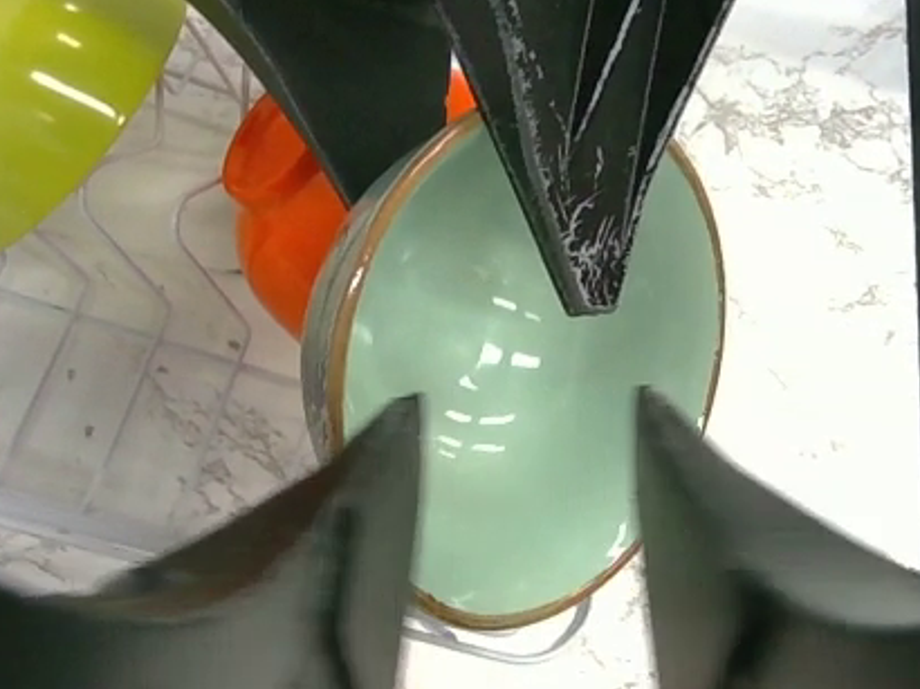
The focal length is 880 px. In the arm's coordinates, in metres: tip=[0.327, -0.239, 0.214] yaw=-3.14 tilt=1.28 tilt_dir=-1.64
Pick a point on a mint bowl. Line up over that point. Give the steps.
Mint bowl: at (523, 369)
Going straight down, the gripper lands at: (464, 483)
Offset right in the picture ≈ 0.014 m
Offset up in the picture ≈ 0.029 m
Picture right, in the arm's axes = (cos(yaw), sin(yaw)) = (cos(-3.14), sin(-3.14)) = (-1.000, -0.002)
Picture up, in the arm's axes = (-sin(yaw), cos(yaw)) = (0.002, -1.000)
Move = offset right × picture right + offset up × picture up = 0.014 × (-1.000, -0.002) + 0.029 × (0.002, -1.000) = (-0.014, -0.029) m
Goal = tip + move = (0.327, -0.239) + (-0.014, -0.029) = (0.313, -0.268) m
Distance to move = √((-0.014)² + (-0.029)²) = 0.032 m
Lined up to begin with (within 0.02 m)? 0.032 ≥ 0.02, so no
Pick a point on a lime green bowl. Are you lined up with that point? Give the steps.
Lime green bowl: at (7, 77)
Going straight down, the gripper lands at: (464, 483)
Offset right in the picture ≈ -0.130 m
Offset up in the picture ≈ 0.114 m
Picture right, in the arm's axes = (cos(yaw), sin(yaw)) = (cos(-3.14), sin(-3.14)) = (-1.000, -0.002)
Picture up, in the arm's axes = (-sin(yaw), cos(yaw)) = (0.002, -1.000)
Move = offset right × picture right + offset up × picture up = -0.130 × (-1.000, -0.002) + 0.114 × (0.002, -1.000) = (0.130, -0.114) m
Goal = tip + move = (0.327, -0.239) + (0.130, -0.114) = (0.457, -0.353) m
Distance to move = √(0.130² + (-0.114)²) = 0.173 m
Lined up (within 0.02 m)? 0.173 ≥ 0.02, so no
